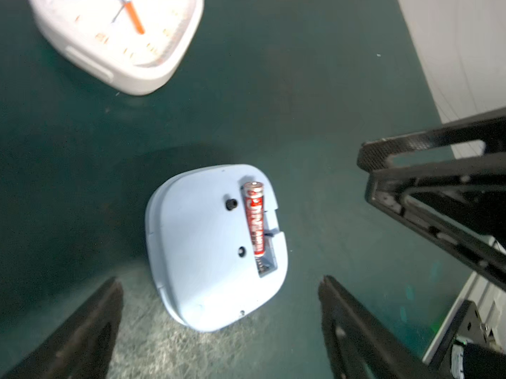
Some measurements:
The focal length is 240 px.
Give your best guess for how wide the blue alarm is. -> Roughly 90 mm.
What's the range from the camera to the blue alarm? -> Roughly 137 mm.
